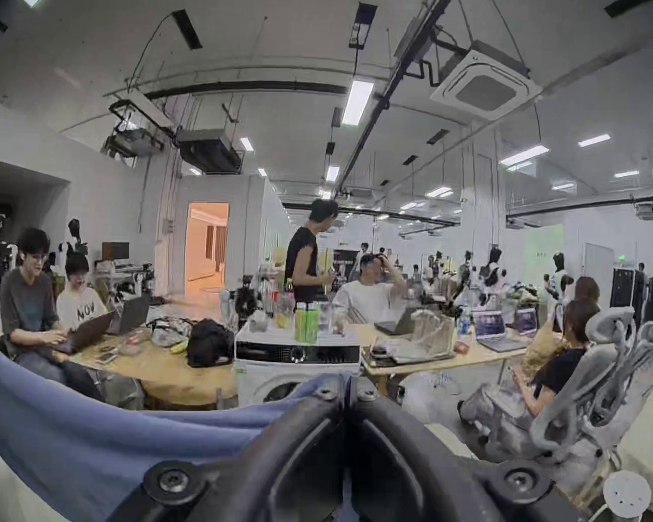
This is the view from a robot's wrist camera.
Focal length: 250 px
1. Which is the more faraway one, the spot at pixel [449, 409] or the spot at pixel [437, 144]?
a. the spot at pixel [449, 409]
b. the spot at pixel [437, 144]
b. the spot at pixel [437, 144]
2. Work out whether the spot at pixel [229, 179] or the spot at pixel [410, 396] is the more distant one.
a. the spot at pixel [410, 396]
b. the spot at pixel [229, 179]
b. the spot at pixel [229, 179]
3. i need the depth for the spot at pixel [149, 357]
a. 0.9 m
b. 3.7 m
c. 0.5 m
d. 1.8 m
a. 0.9 m
